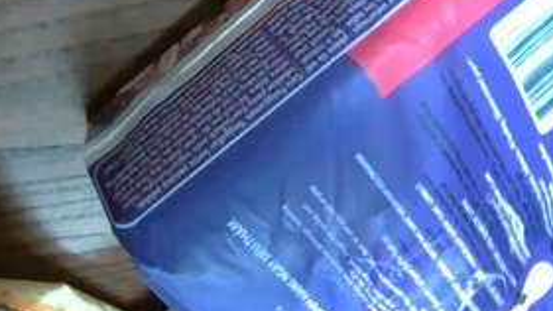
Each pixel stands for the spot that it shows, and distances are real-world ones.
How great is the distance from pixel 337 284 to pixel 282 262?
0.016m

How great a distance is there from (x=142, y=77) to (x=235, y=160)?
45 mm

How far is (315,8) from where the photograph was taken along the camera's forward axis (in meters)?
0.142

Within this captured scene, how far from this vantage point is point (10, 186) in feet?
0.564

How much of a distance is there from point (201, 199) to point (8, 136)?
0.212ft

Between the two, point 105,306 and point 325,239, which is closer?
point 325,239

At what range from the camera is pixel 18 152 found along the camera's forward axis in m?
0.168

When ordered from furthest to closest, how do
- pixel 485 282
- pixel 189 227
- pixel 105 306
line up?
pixel 105 306 → pixel 485 282 → pixel 189 227

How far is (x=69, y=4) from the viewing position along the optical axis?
0.507 feet

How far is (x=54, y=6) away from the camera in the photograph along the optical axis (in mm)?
154

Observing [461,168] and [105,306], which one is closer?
[461,168]

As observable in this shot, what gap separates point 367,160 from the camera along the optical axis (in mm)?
139

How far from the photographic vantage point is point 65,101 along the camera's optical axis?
16.6 centimetres

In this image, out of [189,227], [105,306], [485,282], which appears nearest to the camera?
[189,227]

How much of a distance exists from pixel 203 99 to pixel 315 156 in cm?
2.8

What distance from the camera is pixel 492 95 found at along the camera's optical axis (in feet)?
0.475

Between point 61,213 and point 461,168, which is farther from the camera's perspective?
point 61,213

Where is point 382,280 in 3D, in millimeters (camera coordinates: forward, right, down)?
(152, 24, 29)

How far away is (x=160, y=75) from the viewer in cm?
15.8

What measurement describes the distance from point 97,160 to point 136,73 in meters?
0.031

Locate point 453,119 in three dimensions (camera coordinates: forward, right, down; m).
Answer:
(0.143, 0.039, -0.008)

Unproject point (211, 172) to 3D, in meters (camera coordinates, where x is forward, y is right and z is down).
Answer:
(0.135, -0.014, 0.003)

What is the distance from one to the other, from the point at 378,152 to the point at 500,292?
0.057 m
